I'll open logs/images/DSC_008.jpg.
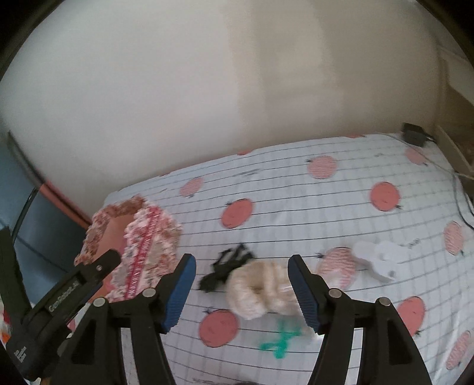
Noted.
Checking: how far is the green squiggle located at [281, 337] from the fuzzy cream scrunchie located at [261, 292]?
3.1 inches
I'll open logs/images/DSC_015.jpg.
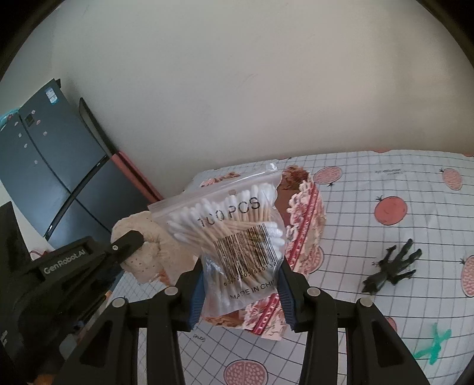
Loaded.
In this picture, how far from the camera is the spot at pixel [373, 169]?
13.6 inches
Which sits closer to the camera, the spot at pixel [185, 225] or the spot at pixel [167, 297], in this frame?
the spot at pixel [167, 297]
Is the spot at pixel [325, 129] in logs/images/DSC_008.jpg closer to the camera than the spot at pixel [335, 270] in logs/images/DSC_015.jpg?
no
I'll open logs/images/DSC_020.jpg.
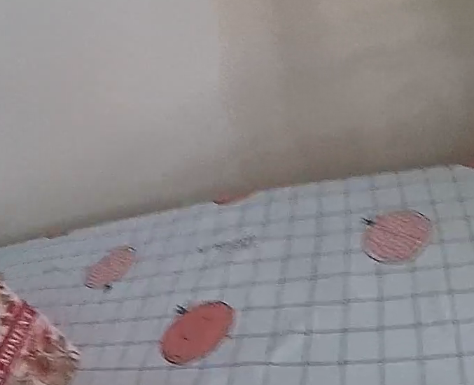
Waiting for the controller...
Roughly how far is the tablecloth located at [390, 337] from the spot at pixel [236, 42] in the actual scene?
14.5 inches
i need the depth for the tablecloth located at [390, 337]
11.6 inches
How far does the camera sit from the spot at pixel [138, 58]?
20.6 inches
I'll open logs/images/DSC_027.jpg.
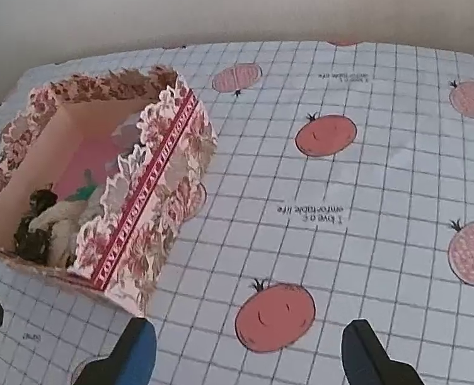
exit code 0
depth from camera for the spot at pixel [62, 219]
15.7 inches
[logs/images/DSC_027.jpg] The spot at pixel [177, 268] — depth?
15.5 inches
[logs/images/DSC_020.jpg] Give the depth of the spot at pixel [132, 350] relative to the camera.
15.7 inches
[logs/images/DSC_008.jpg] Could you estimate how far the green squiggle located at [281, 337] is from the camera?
7.7 inches
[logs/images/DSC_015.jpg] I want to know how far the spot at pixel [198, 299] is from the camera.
3.3 inches
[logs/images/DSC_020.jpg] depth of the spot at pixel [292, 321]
13.8 inches
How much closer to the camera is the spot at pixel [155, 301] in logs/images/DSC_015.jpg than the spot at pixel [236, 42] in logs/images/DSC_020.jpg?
16.7 inches
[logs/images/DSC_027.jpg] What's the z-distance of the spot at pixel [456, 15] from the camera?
17.4 inches
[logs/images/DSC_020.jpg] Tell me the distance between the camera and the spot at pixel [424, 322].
11.5 inches
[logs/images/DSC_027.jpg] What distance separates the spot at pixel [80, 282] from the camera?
12.5 inches
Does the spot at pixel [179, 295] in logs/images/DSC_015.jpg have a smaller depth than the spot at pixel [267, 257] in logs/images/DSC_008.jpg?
yes
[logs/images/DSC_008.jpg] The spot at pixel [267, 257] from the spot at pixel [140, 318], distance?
10.0 inches
